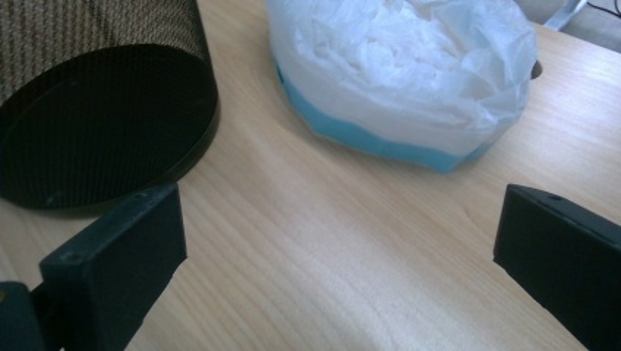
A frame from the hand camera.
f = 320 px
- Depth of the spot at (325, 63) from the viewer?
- ~8.7 inches
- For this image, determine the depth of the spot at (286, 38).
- ~10.2 inches
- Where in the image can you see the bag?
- (399, 72)
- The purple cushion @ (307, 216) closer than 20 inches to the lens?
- I don't see any purple cushion in this image.
